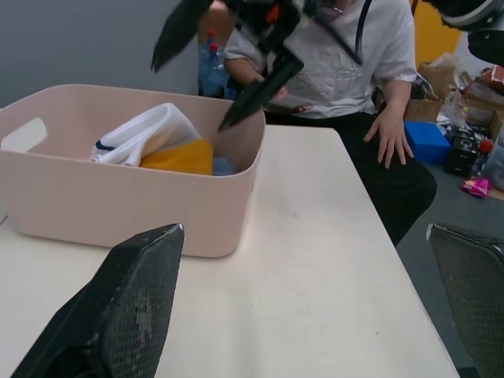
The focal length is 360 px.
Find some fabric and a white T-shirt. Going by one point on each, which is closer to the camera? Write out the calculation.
Fabric: at (191, 157), depth ≈ 33.7 cm
White T-shirt: at (335, 87), depth ≈ 92.3 cm
Compare the depths: 33.7 < 92.3
Closer: fabric
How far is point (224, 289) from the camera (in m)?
0.302
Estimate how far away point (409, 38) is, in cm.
90.6
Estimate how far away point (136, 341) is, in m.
0.065
